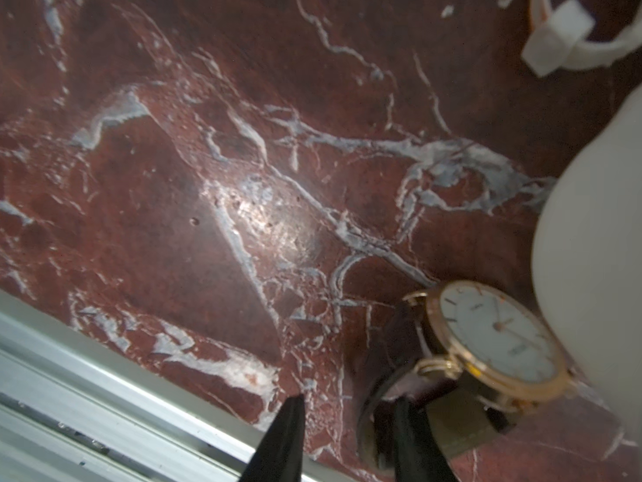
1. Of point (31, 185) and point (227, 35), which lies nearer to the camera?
The closer one is point (227, 35).
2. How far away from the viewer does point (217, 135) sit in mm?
About 101 millimeters.
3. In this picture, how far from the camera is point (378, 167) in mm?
Point (378, 167) sits about 94 millimeters away.
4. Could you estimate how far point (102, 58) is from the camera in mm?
I'd say 101 millimeters.
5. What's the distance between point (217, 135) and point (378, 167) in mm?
Somewhere around 54 millimeters.
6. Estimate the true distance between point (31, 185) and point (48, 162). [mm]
~12 millimeters
